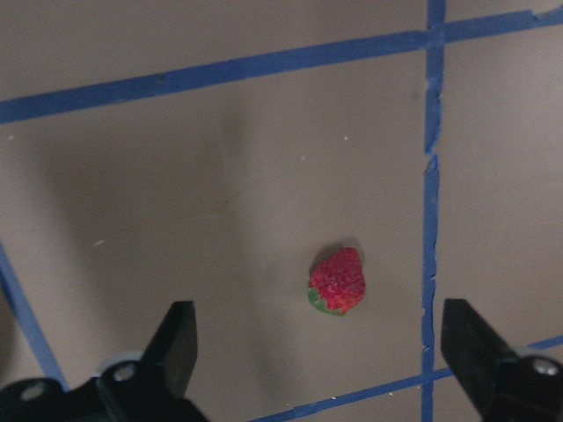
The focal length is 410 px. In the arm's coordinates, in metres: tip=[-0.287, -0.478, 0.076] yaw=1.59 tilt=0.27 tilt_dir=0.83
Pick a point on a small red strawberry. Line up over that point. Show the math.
Small red strawberry: pixel (337, 283)
Spot straight below the gripper: (282, 223)
Gap right in the picture ≈ 0.025 m
Gap up in the picture ≈ -0.028 m
Picture right, in the arm's axes = (cos(yaw), sin(yaw)) = (cos(1.59), sin(1.59)) = (-0.019, 1.000)
Picture up, in the arm's axes = (-sin(yaw), cos(yaw)) = (-1.000, -0.019)
Move = gap right × picture right + gap up × picture up = 0.025 × (-0.019, 1.000) + (-0.028) × (-1.000, -0.019) = (0.028, 0.026) m
New position = tip + move = (-0.287, -0.478) + (0.028, 0.026) = (-0.259, -0.452) m
Length of the move = √(0.028² + 0.026²) = 0.038 m
Lined up already (within 0.02 m)? 0.038 ≥ 0.02, so no
